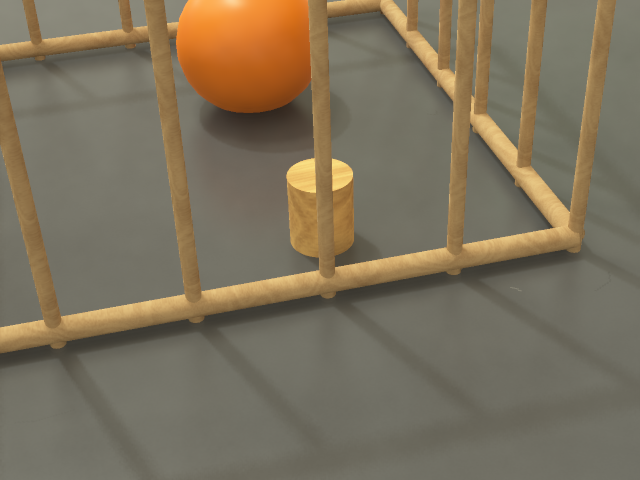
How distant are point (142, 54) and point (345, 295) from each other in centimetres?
25.1

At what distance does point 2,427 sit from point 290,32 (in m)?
0.23

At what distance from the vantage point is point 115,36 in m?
0.57

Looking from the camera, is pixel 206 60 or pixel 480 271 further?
pixel 206 60

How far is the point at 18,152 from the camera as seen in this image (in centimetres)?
32.2

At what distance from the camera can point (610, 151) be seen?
0.47 m

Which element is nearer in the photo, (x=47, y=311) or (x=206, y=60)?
(x=47, y=311)

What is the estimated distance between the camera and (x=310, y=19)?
32.3 centimetres

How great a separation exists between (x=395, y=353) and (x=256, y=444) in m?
0.06

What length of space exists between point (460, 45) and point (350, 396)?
0.12m

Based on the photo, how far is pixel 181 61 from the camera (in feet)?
1.61

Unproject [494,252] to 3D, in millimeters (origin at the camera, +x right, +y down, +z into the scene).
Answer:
(68, 5, 394)

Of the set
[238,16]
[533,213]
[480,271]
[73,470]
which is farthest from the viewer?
[238,16]

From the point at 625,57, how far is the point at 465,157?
227 mm

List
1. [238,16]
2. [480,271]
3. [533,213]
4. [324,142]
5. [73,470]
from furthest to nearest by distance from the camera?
[238,16], [533,213], [480,271], [324,142], [73,470]

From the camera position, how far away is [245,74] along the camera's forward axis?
47.3cm

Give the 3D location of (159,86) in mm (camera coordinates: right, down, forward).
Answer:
(-51, -49, 322)

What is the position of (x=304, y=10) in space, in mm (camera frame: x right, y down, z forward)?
(-7, -110, 482)

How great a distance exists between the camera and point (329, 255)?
0.38m

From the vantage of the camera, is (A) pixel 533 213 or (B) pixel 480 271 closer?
(B) pixel 480 271

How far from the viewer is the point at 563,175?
454 millimetres

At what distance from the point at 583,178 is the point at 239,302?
5.48 inches

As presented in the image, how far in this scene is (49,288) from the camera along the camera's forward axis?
354 millimetres
